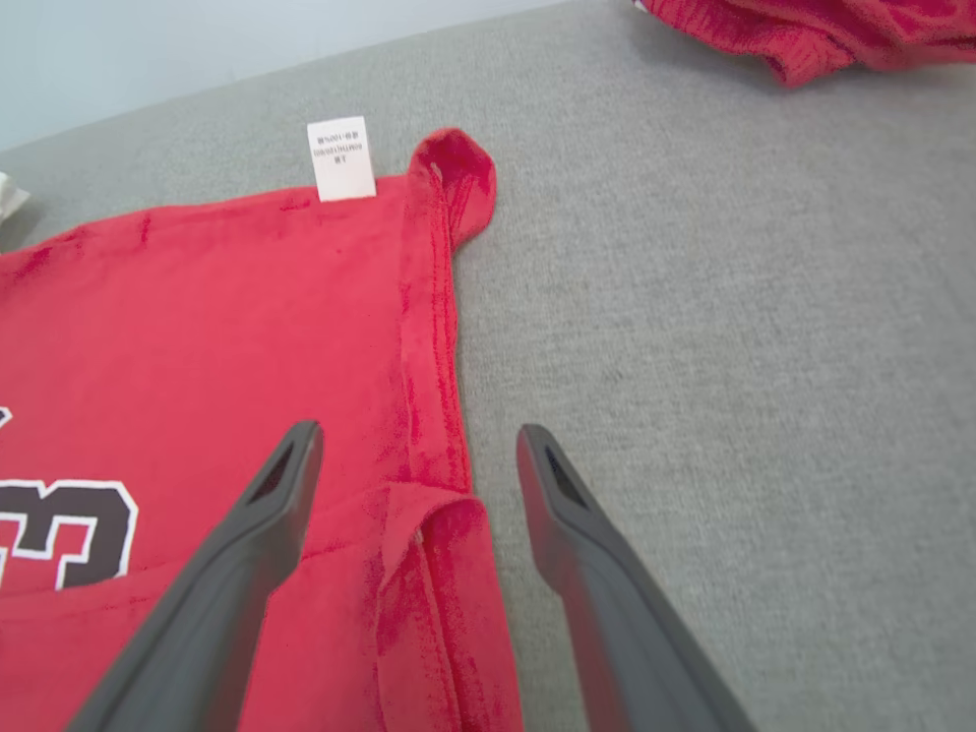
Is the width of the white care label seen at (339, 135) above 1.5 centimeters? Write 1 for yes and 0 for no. 1
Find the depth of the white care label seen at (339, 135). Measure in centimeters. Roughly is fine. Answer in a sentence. The white care label seen at (339, 135) lies at roughly 22 centimeters from the camera.
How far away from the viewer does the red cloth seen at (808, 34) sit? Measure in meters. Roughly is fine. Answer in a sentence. Looking through the camera, the red cloth seen at (808, 34) is about 0.20 meters away.
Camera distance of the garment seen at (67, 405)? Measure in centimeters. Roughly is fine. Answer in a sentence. Along the camera's viewing axis, the garment seen at (67, 405) is 21 centimeters out.
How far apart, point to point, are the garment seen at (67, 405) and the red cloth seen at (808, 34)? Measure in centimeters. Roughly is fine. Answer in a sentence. The direct distance between the garment seen at (67, 405) and the red cloth seen at (808, 34) works out to 35 centimeters.
